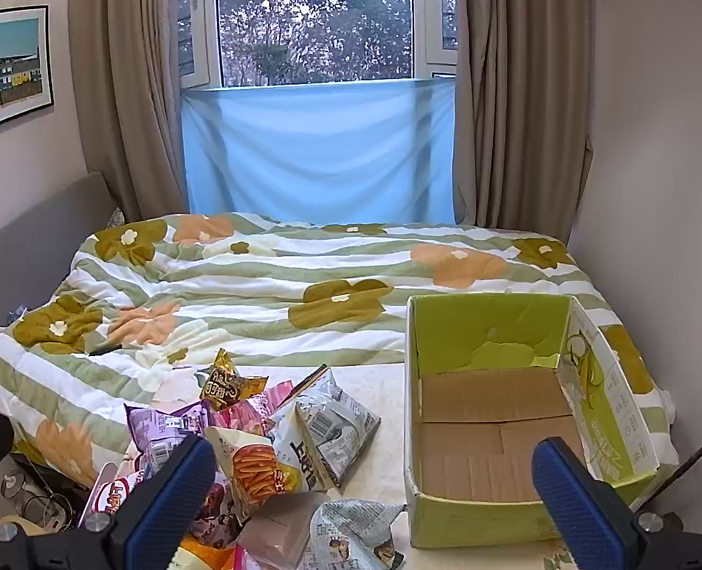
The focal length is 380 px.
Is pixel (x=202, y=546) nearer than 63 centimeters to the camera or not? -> Yes.
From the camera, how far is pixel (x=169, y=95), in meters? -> 1.343
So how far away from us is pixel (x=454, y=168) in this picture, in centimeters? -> 147.7
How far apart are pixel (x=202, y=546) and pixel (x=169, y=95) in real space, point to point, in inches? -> 64.7
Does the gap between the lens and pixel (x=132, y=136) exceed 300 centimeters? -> No.
